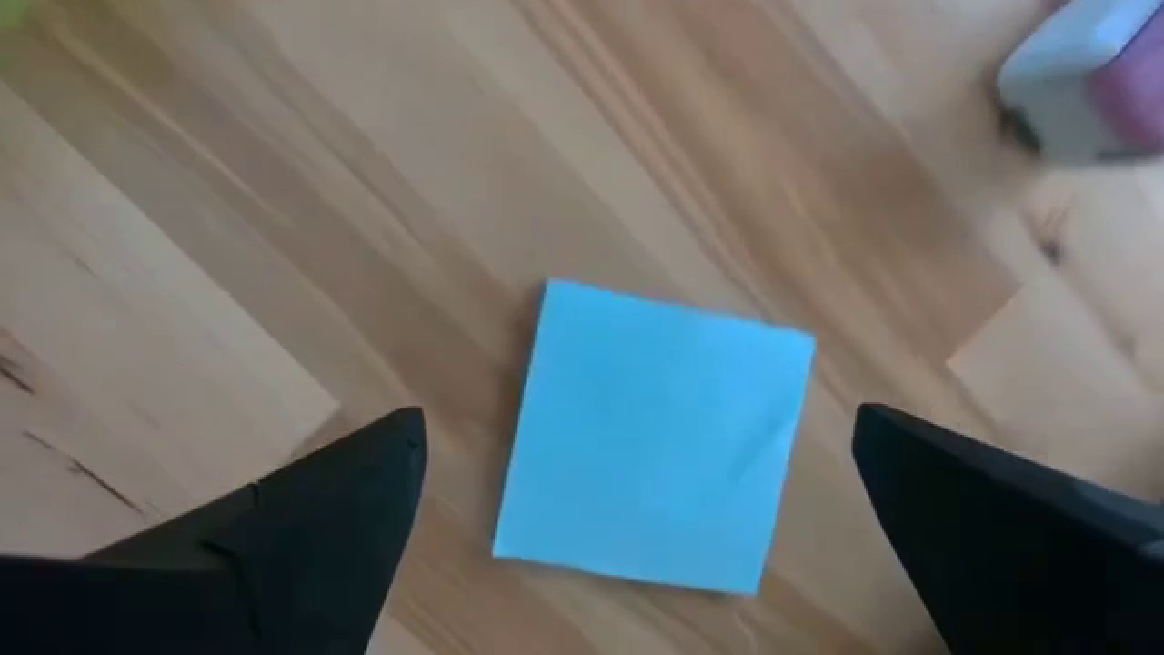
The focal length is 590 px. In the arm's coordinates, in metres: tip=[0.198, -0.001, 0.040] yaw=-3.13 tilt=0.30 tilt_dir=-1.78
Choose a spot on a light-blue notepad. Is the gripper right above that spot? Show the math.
Light-blue notepad: pixel (655, 437)
Spot straight below the gripper: (617, 385)
Error right in the image: about 0.011 m
Error up in the image: about -0.015 m
Image right, in the arm's axes = (cos(yaw), sin(yaw)) = (cos(-3.13), sin(-3.13)) = (-1.000, -0.012)
Image up, in the arm's axes = (-sin(yaw), cos(yaw)) = (0.012, -1.000)
Move = error right * image right + error up * image up = 0.011 * (-1.000, -0.012) + (-0.015) * (0.012, -1.000) = (-0.011, 0.015) m
Target = tip + move = (0.198, -0.001) + (-0.011, 0.015) = (0.187, 0.014) m
Distance to move = sqrt((-0.011)^2 + 0.015^2) = 0.019 m
Lined up (within 0.02 m)? 0.019 < 0.02, so yes
